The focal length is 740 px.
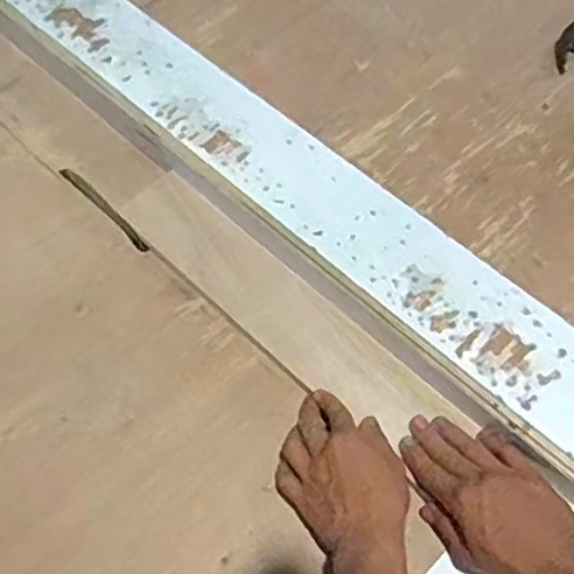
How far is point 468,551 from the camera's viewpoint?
1.916ft

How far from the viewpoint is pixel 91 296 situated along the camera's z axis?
77.8cm

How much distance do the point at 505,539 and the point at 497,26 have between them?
66.8 centimetres

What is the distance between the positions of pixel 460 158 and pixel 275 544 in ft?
1.54

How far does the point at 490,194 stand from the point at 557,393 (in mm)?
245

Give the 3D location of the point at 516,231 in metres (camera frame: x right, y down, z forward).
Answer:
(0.247, -0.059, 0.778)

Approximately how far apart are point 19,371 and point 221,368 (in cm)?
20.1

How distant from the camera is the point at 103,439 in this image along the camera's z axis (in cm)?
69.9

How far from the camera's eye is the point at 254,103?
0.87 m

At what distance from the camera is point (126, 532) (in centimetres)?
66.1

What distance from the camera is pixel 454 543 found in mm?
600

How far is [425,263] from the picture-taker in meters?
0.75

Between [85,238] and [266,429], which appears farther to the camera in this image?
[85,238]

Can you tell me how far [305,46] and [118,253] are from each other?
1.229ft

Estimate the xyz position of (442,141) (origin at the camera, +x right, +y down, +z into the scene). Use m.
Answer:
(0.182, -0.169, 0.849)

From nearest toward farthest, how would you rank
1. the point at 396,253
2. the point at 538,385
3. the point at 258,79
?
the point at 538,385 < the point at 396,253 < the point at 258,79

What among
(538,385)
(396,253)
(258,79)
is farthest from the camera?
(258,79)

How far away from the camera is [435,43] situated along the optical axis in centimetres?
93.3

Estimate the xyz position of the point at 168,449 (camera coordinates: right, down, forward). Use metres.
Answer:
(-0.108, 0.151, 0.692)

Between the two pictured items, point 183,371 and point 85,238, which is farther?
point 85,238

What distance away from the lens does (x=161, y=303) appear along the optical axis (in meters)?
0.77

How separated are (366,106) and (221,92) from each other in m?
0.17

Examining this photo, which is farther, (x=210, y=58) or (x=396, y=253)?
(x=210, y=58)
